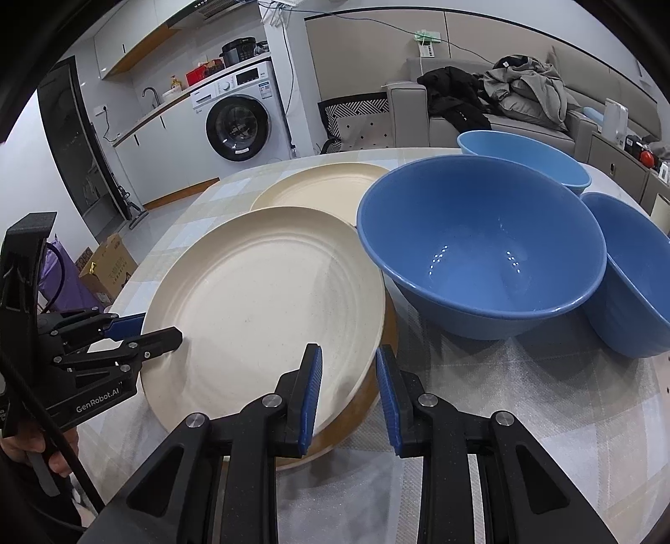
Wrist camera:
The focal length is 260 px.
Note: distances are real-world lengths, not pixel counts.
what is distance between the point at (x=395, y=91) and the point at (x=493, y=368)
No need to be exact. 149cm.
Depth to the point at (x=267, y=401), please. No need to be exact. 8cm.
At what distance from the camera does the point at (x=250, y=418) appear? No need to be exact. 7cm.
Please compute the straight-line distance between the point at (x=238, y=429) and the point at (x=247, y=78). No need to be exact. 197cm.
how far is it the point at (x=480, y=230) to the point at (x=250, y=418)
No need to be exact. 25cm.
